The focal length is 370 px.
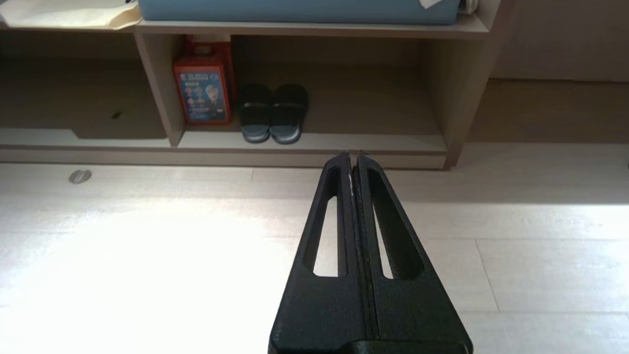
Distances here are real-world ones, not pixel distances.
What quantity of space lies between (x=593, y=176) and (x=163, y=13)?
126.2 cm

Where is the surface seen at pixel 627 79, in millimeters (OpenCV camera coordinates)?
(1251, -388, 1461)

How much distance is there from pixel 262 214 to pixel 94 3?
634 millimetres

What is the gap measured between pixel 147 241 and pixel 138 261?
0.060 meters

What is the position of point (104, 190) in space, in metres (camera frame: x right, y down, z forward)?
(-0.589, 0.037, 1.045)

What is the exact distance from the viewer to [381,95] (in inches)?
49.79

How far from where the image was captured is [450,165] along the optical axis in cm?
110.2

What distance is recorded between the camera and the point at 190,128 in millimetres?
1117

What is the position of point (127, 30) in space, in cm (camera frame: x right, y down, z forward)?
(-41.1, -32.1, 81.8)

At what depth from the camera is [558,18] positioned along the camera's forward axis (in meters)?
1.306

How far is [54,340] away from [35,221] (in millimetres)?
362

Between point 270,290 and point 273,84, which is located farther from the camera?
point 273,84

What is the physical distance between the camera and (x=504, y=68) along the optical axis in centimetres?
143.2

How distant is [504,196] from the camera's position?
3.436 feet

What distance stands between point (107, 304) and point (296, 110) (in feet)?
2.334

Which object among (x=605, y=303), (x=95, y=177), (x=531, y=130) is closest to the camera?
(x=605, y=303)

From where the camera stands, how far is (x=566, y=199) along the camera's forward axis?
103.9cm

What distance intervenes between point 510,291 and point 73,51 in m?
1.630

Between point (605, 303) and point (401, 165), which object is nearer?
point (605, 303)

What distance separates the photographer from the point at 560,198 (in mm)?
1045

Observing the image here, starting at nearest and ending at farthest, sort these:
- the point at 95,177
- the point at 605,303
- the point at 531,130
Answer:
the point at 605,303 < the point at 95,177 < the point at 531,130

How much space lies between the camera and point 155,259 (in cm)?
89.0

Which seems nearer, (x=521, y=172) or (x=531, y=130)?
(x=521, y=172)
